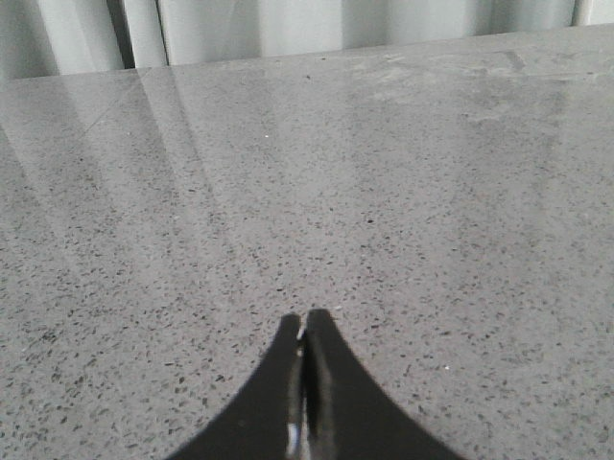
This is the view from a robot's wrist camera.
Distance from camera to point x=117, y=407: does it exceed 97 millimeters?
Yes.

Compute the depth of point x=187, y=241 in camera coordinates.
270 millimeters.

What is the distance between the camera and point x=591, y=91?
412 millimeters.

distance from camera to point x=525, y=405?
164 millimeters.

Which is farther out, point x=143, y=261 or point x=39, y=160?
Point x=39, y=160.

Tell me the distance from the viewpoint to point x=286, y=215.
285 millimeters.

